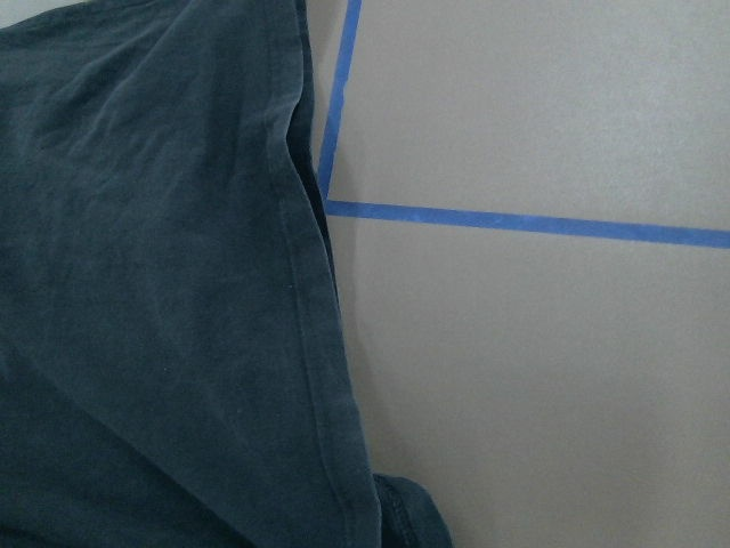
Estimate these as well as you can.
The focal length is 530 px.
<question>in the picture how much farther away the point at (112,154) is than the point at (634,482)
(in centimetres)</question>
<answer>Looks like 10.6 centimeters.</answer>
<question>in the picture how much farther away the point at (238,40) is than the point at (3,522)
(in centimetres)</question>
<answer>Looks like 8.1 centimeters.</answer>
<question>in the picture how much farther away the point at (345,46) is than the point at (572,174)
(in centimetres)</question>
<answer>Looks like 5.6 centimeters.</answer>
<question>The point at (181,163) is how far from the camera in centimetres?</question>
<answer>About 34.6 centimeters.</answer>
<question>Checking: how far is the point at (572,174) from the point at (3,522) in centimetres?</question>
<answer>About 37.1 centimeters, straight-line.</answer>
